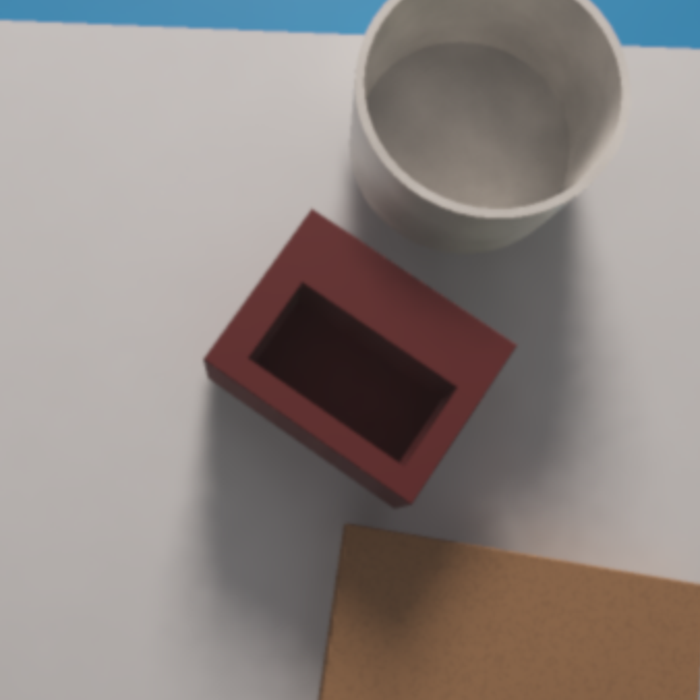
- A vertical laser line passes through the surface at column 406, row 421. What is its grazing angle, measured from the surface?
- around 89°
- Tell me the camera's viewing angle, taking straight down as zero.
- around 11°
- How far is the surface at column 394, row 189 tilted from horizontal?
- around 88°
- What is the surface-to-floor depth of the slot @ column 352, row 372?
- around 1.6 inches
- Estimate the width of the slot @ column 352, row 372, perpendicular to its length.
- around 1.7 inches
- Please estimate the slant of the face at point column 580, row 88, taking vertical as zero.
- around 3°
